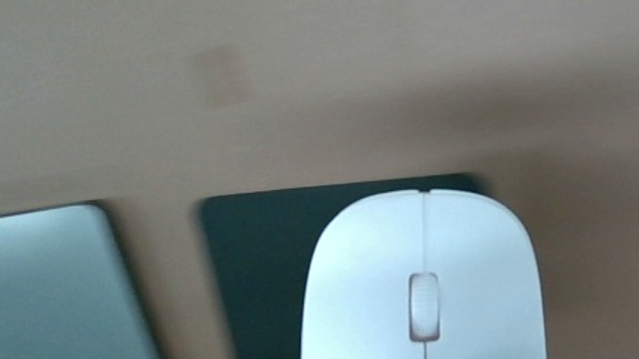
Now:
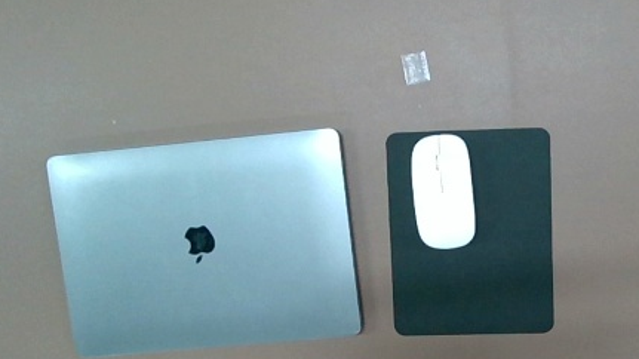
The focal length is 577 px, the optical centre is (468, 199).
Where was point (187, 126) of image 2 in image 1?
out of view
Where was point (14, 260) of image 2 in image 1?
out of view
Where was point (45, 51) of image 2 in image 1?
out of view
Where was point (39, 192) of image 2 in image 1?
out of view
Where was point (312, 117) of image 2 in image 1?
[53, 182]
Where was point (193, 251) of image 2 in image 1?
out of view
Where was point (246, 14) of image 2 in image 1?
out of view
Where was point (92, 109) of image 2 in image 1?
out of view
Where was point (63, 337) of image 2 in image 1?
out of view
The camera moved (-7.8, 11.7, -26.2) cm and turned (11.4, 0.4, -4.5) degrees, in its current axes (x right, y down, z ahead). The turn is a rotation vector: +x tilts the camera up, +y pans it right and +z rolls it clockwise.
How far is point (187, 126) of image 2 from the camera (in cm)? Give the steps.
Same point in image 1: out of view, so can't triangulate
Depth by eye ≈ 58.3 cm
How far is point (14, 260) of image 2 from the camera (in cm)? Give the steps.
Same point in image 1: out of view, so can't triangulate
Depth by eye ≈ 60.3 cm
